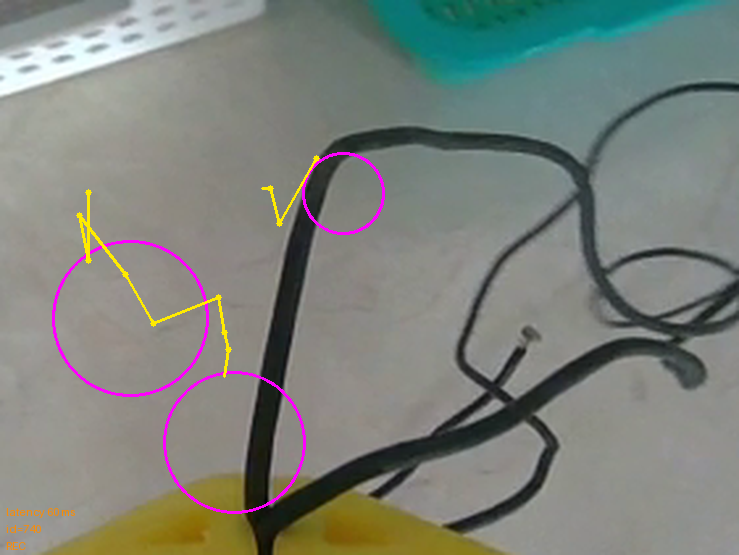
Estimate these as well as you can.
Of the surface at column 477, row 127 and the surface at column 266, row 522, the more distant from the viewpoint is the surface at column 477, row 127.
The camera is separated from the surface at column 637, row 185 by 43 cm.
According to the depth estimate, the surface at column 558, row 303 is 42 cm from the camera.
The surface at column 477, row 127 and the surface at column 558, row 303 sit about 8 cm from each other.
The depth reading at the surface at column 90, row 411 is 39 cm.
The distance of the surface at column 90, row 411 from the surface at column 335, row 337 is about 10 cm.
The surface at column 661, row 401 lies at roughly 41 cm from the camera.
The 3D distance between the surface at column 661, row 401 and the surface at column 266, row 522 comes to 35 cm.
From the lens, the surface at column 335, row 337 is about 41 cm away.
